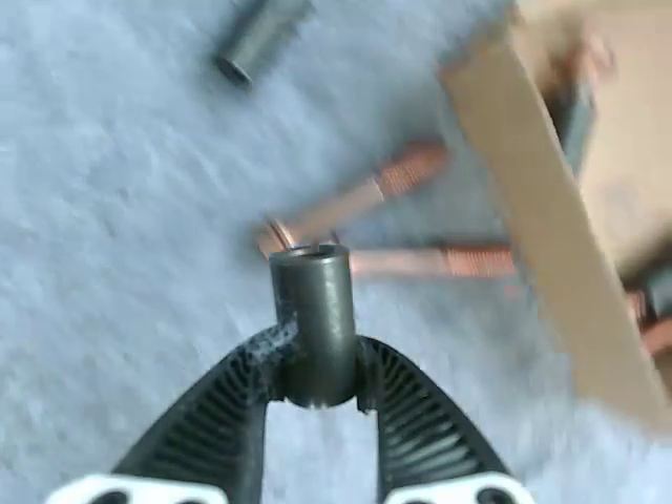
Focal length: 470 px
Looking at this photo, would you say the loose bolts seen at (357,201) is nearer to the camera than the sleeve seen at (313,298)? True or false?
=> false
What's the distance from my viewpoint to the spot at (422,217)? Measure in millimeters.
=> 175 mm
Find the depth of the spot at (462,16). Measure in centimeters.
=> 17.6 cm
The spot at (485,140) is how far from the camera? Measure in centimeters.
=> 16.6 cm
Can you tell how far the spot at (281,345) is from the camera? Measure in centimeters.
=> 10.9 cm
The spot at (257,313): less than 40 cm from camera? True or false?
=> true
